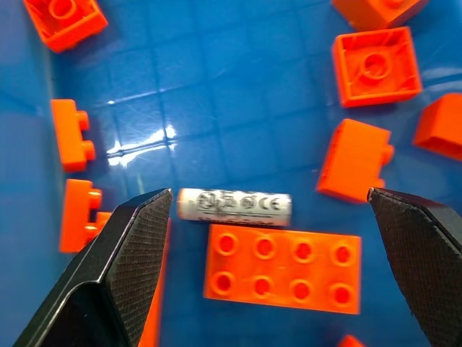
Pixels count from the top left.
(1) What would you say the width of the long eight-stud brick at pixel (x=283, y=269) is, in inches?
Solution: Maybe 1.1 in.
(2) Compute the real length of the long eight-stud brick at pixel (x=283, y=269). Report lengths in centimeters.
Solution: It comes to about 6.0 cm.
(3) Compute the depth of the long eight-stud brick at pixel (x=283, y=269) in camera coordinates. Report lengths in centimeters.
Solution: 11.1 cm.
